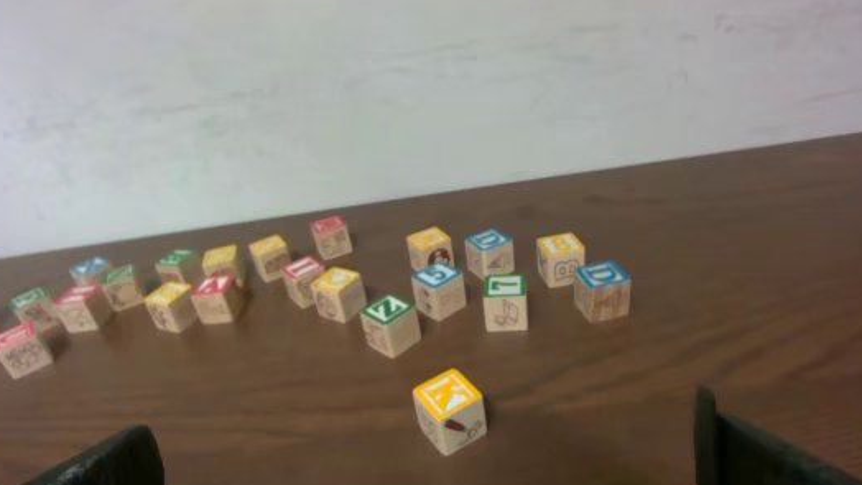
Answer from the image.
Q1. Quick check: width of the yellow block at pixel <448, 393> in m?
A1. 0.029

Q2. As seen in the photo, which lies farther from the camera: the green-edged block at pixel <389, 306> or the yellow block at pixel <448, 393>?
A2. green-edged block

